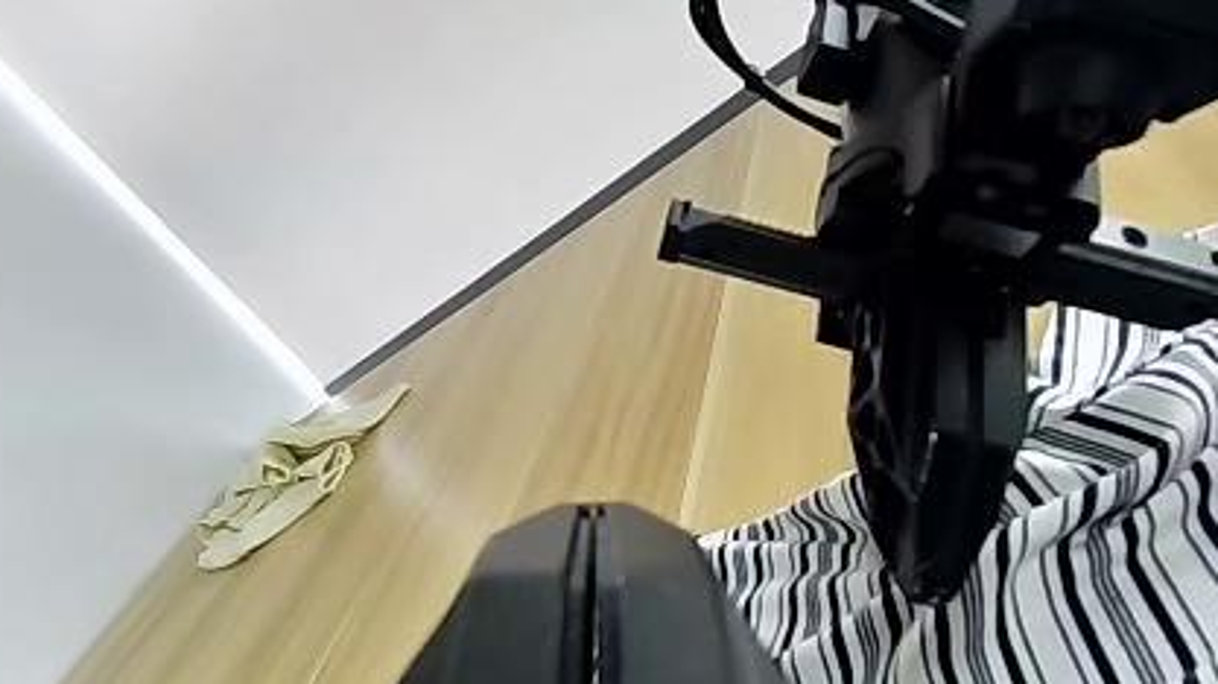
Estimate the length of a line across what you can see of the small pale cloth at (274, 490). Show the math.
Real span ≈ 21.6 cm
Edge pixels: (200, 565), (363, 402)
Span in pixels = √((363 - 200)² + (565 - 402)²) = 231 px
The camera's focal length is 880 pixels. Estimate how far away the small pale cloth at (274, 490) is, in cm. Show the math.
Distance = focal length · real span / span in pixels = 880 · 21.6 / 231 = 82.3 cm
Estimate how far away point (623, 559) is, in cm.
8.0
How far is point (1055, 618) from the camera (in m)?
0.233
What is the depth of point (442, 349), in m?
0.887
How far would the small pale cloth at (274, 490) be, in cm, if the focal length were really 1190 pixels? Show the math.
Distance = focal length · real span / span in pixels = 1190 · 21.6 / 231 = 111.3 cm
